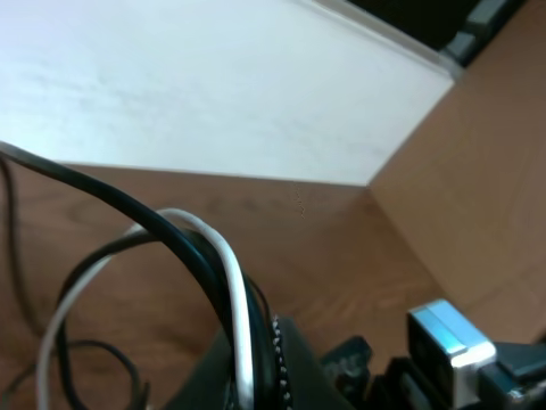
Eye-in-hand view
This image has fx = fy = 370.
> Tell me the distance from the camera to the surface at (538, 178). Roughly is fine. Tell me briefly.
Looks like 30 in.
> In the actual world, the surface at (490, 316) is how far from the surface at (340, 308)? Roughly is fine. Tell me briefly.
About 16 in.
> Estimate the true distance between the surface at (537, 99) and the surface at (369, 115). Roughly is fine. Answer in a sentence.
They're about 13 in apart.
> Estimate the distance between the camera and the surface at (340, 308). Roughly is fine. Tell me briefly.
Roughly 27 in.
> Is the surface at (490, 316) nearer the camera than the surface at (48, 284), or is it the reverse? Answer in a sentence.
The surface at (48, 284) is closer.
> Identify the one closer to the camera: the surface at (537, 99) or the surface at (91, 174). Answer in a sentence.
I'd say the surface at (91, 174).
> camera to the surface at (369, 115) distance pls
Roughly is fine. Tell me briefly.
33 in from the camera.
